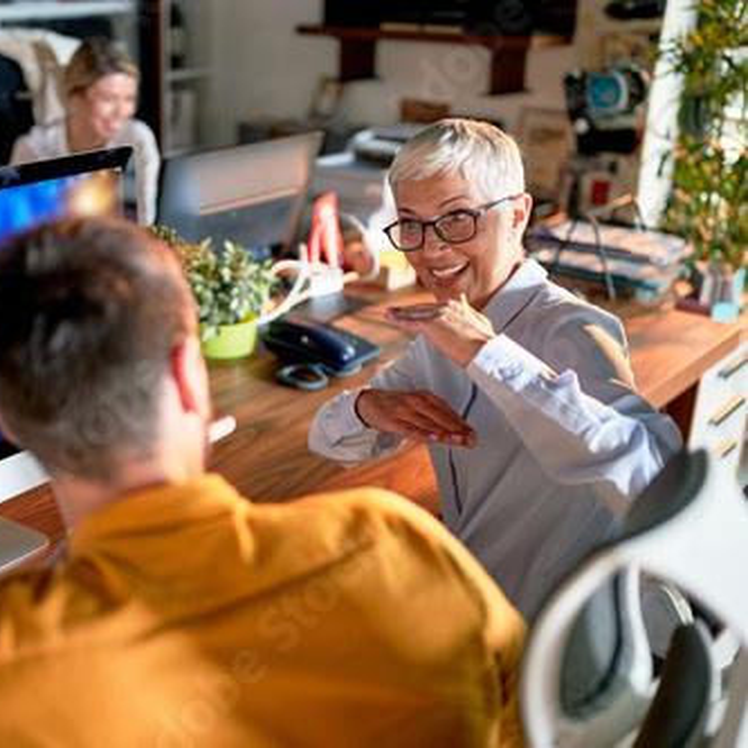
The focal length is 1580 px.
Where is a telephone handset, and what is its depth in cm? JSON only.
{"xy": [317, 347], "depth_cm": 256.7}
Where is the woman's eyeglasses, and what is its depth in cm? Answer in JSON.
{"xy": [441, 225], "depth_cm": 212.8}
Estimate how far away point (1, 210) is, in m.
1.944
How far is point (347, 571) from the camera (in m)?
1.495
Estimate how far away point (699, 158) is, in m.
3.086
